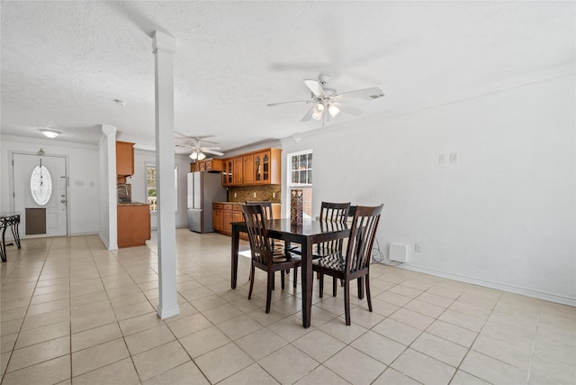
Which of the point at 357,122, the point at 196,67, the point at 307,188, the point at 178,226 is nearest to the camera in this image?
the point at 196,67

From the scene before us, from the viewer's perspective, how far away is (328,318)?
2307 mm

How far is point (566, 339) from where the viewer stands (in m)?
2.01

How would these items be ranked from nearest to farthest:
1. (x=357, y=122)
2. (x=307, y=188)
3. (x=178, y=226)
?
(x=357, y=122) → (x=307, y=188) → (x=178, y=226)

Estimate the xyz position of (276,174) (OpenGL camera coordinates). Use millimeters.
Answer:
(-267, 427, -6047)

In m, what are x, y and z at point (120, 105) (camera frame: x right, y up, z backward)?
(-2.45, 1.28, -3.73)

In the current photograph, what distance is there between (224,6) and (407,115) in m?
3.03

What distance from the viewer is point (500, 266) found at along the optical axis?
3016 mm

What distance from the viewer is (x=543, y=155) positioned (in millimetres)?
2758

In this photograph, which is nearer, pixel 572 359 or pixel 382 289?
pixel 572 359

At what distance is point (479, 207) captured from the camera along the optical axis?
125 inches

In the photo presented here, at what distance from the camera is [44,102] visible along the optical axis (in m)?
3.59

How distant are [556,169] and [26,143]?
31.1ft

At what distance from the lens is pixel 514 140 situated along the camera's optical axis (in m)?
2.92

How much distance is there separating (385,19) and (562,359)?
2731 mm

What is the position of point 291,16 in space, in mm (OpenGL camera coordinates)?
(23, 1305, -1896)

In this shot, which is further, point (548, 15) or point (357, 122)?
point (357, 122)

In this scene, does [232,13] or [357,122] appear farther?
[357,122]

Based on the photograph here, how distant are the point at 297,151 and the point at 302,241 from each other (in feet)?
12.2

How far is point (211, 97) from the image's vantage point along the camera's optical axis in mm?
3488

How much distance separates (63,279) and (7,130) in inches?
161

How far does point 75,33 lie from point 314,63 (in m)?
2.06

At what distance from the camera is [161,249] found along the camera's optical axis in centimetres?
224
